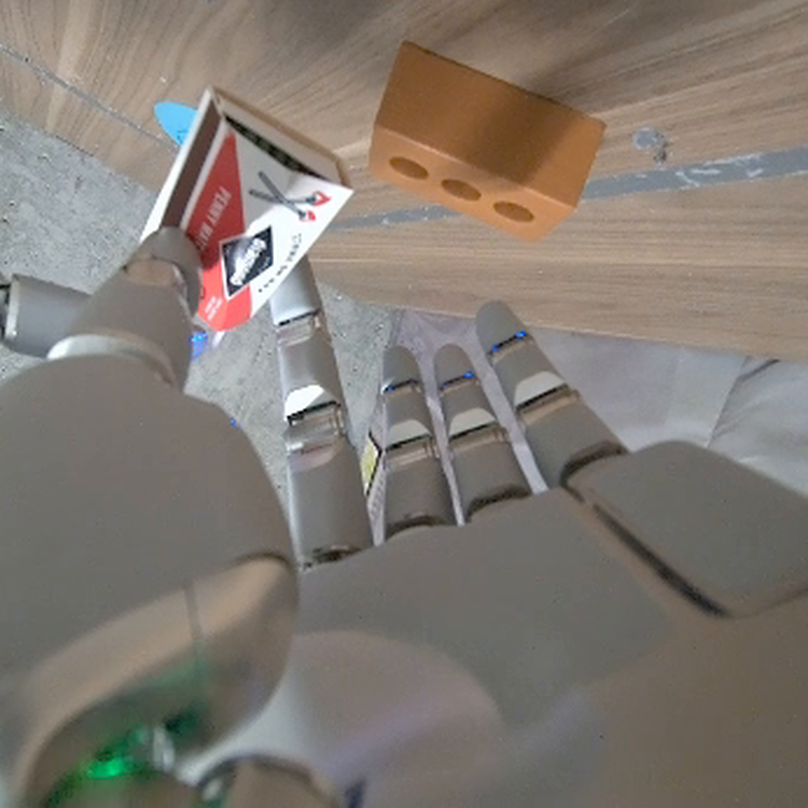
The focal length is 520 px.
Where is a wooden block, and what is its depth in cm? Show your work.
Pixel: (489, 141)
Edges: (381, 107), (585, 188)
Span in pixels = √((585 - 381)² + (188 - 107)²) = 219 px
Actual span ≈ 10.0 cm
Depth = focal length · actual span / span in pixels = 520 · 10.0 / 219 = 23.7 cm
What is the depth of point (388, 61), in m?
0.254
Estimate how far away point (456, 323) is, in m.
0.727
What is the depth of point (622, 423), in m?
0.503
